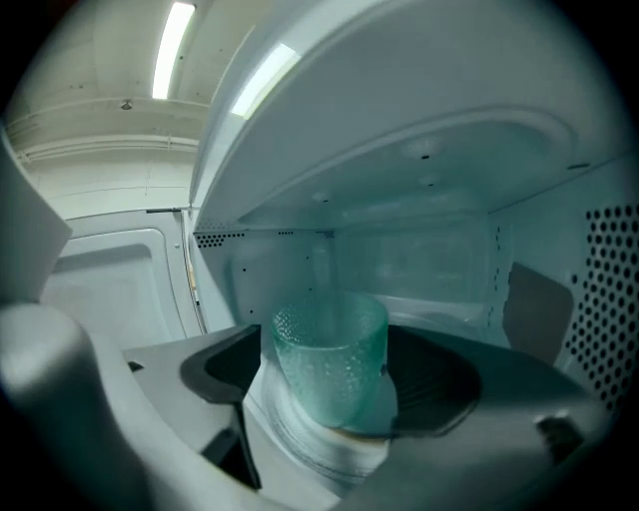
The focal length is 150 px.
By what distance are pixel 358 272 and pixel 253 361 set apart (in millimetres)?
267

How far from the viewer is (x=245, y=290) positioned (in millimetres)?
188

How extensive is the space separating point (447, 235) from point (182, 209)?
368 millimetres

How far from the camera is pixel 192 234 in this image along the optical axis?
13.7 cm

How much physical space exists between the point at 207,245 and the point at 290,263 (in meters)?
0.136

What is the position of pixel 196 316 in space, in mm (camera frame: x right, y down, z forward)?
(-147, 75, 142)

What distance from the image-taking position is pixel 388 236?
26.3cm

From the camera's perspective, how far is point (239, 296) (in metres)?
0.180

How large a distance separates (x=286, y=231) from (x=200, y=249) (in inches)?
5.05

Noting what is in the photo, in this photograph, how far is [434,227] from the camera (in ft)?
0.689

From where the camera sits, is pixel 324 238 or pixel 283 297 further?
pixel 324 238

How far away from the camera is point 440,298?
0.215 m

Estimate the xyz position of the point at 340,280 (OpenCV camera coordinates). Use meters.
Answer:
(0.047, 0.060, 0.331)

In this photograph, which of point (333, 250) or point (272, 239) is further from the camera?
point (333, 250)

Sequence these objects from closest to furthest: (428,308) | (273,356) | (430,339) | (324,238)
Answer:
(430,339)
(273,356)
(428,308)
(324,238)

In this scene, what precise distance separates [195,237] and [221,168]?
140 millimetres

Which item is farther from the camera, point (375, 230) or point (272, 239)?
point (375, 230)

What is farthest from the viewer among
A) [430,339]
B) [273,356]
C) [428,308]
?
[428,308]

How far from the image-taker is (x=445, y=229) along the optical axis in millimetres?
199

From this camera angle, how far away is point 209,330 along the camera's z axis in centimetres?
14.8

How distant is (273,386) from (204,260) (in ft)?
0.529

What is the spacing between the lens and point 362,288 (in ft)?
1.005

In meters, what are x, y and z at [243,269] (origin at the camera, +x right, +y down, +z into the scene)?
(-0.102, 0.021, 0.188)
